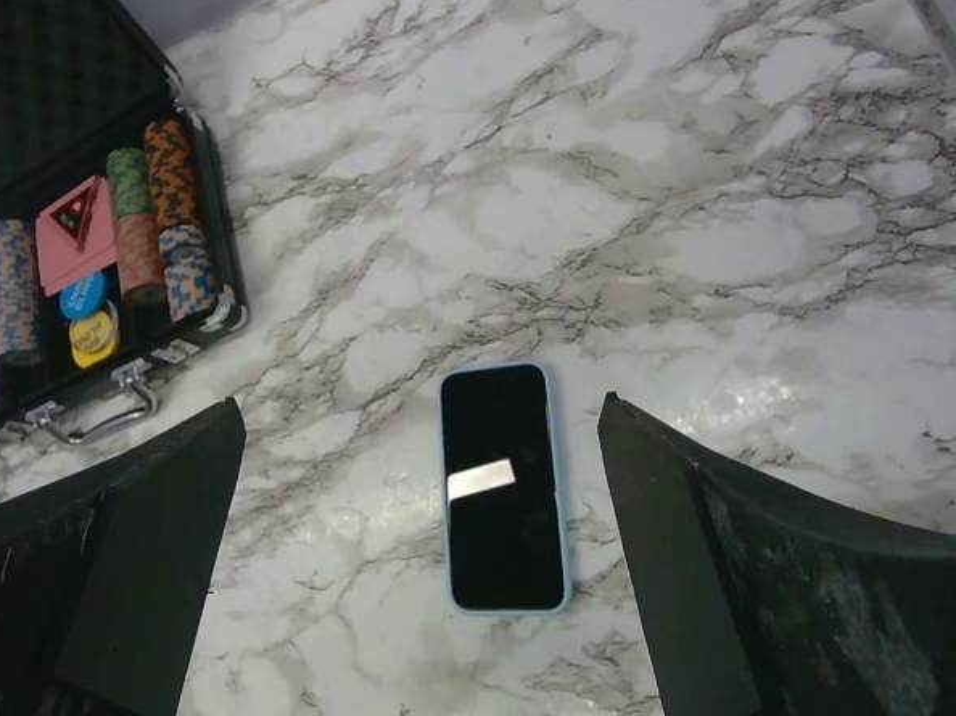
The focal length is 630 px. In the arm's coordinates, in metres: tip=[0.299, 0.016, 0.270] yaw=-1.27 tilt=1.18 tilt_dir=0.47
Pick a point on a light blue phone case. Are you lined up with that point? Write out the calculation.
Light blue phone case: at (549, 398)
Spot straight below the gripper: (593, 476)
Offset right in the picture ≈ -0.021 m
Offset up in the picture ≈ 0.046 m
Picture right, in the arm's axes = (cos(yaw), sin(yaw)) = (cos(-1.27), sin(-1.27)) = (0.296, -0.955)
Picture up, in the arm's axes = (-sin(yaw), cos(yaw)) = (0.955, 0.296)
Move = offset right × picture right + offset up × picture up = -0.021 × (0.296, -0.955) + 0.046 × (0.955, 0.296) = (0.038, 0.034) m
Goal = tip + move = (0.299, 0.016) + (0.038, 0.034) = (0.337, 0.050) m
Distance to move = √(0.038² + 0.034²) = 0.051 m
Lined up (within 0.02 m)? 0.051 ≥ 0.02, so no
